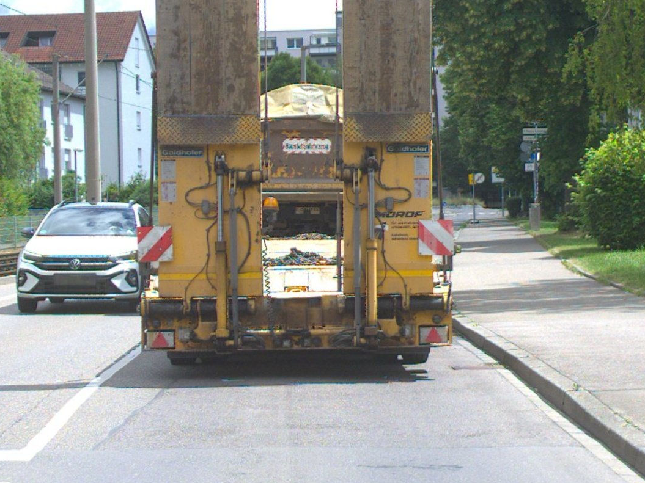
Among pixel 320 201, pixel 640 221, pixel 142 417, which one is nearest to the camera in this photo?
pixel 142 417

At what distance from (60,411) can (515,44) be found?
159 ft

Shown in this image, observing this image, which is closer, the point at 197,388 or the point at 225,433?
the point at 225,433

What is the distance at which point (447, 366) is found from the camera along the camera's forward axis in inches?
715

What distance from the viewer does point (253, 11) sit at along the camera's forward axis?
53.4ft

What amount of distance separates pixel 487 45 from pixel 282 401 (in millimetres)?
48431

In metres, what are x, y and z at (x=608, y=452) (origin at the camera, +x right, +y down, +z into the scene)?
(1.79, 1.31, 13.13)

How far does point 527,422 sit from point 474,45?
4934 cm

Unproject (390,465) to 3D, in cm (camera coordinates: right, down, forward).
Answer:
(41, 131, 1237)

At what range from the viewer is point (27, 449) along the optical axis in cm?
1332

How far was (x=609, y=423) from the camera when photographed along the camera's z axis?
1371 centimetres

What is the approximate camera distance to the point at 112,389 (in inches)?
673

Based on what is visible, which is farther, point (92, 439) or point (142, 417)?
point (142, 417)

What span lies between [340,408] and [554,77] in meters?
48.5

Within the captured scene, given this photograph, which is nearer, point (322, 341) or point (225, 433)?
point (225, 433)

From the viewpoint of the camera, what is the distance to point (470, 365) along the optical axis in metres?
19.7

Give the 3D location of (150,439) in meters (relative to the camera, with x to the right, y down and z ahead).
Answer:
(-1.14, 1.31, 13.91)

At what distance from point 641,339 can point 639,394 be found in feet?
19.3

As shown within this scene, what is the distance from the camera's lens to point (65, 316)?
2897 centimetres

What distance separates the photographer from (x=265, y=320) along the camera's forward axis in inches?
647

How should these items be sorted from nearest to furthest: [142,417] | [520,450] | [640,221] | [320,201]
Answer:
[520,450] → [142,417] → [320,201] → [640,221]

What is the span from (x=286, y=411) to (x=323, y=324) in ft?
4.67

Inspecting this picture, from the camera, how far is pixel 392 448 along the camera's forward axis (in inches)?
530
